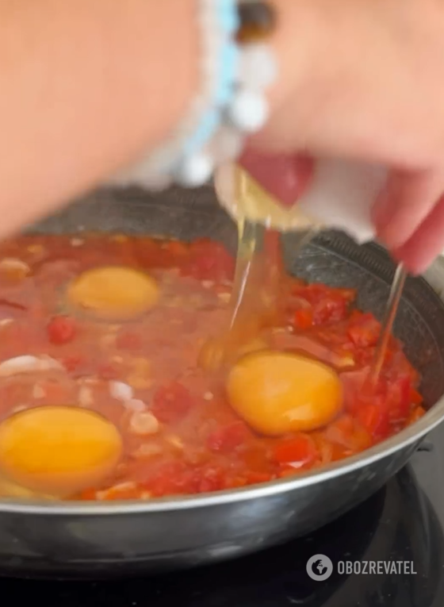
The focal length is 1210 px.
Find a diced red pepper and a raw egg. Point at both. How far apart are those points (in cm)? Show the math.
Diced red pepper: at (296, 450), depth ~ 40.9 cm
Raw egg: at (284, 392), depth ~ 43.3 cm
Difference in the image plane ~ 1.8 cm
Depth difference = 43.3 - 40.9 = 2.4 cm
Straight-line distance = sqrt(difference in the image plane**2 + depth difference**2) = sqrt(1.8**2 + 2.4**2) = 3.0 cm
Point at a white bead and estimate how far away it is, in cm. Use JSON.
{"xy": [257, 67], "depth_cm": 25.6}
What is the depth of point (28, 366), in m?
0.453
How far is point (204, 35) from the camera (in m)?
0.252
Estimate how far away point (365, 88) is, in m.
0.270
